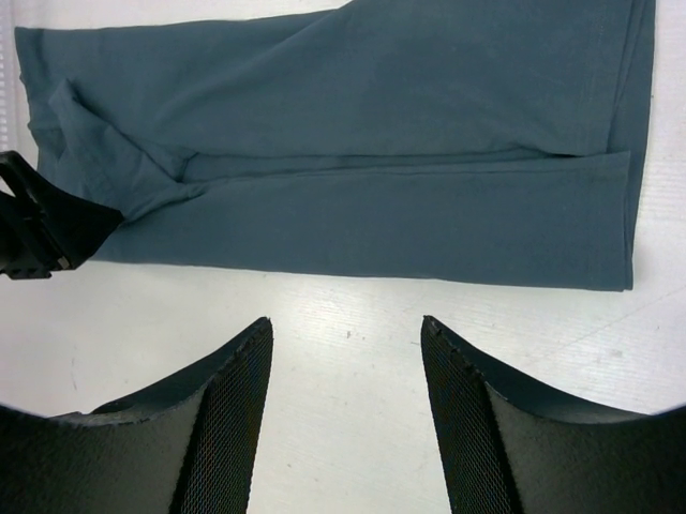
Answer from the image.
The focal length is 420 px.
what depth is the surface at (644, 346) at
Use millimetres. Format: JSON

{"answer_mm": 302}

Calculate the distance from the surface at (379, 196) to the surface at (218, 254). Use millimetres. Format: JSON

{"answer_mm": 174}

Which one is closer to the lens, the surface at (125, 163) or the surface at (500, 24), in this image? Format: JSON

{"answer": "surface at (500, 24)"}

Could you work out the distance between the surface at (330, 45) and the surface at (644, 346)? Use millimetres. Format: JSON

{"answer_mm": 336}

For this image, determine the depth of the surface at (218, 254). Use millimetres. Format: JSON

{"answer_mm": 417}

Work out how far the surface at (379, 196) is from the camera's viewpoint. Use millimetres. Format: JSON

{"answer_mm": 355}

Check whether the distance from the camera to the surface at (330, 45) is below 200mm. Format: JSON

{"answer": false}

